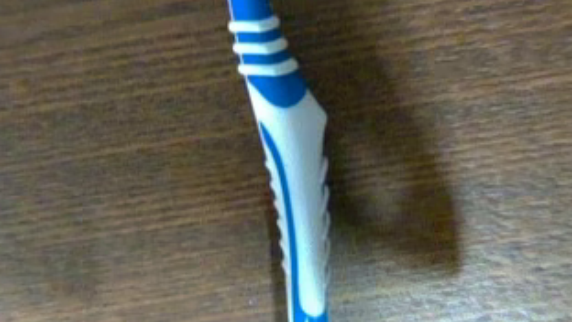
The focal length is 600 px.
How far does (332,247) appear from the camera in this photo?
0.378ft

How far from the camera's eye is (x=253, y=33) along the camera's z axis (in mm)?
95

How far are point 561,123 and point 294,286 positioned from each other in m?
0.060

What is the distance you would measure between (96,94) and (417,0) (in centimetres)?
6.1

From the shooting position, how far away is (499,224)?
115 mm

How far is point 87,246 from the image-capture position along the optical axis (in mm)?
115

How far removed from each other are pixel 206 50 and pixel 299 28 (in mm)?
17

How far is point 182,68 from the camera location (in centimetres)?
11.0

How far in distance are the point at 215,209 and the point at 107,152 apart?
0.023 m

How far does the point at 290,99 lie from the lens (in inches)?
3.83

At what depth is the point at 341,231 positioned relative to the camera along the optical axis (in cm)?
11.5

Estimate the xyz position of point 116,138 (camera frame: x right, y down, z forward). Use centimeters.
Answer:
(-3.1, -0.4, 11.2)

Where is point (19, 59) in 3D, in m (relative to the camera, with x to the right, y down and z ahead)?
(-0.048, -0.018, 0.109)

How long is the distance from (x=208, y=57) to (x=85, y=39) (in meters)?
0.022

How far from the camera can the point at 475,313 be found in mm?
118

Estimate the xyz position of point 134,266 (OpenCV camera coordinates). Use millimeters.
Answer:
(-29, 20, 116)

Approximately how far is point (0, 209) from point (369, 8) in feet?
0.257

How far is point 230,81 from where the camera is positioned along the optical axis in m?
0.110
